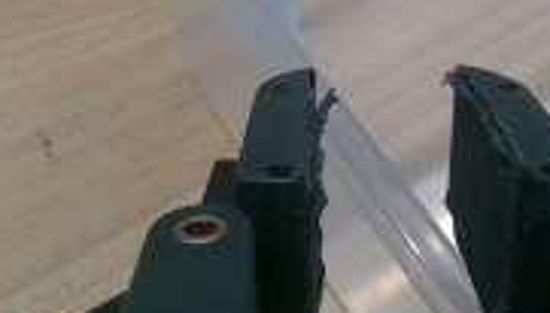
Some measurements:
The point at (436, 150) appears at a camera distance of 21.8 cm.
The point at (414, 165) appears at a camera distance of 21.5 cm.
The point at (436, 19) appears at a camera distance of 24.4 cm.
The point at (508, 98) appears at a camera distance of 9.2 cm.
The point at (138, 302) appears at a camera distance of 6.4 cm.
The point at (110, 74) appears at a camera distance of 23.8 cm.
